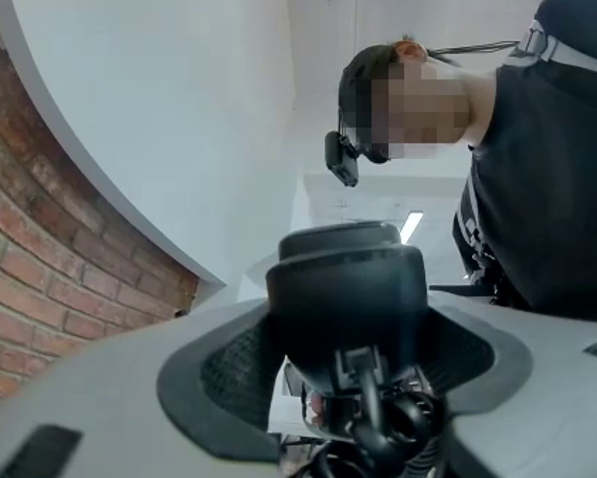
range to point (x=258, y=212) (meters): 1.021
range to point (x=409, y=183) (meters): 1.211
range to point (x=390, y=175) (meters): 1.174
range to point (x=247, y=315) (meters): 0.098
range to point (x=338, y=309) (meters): 0.088
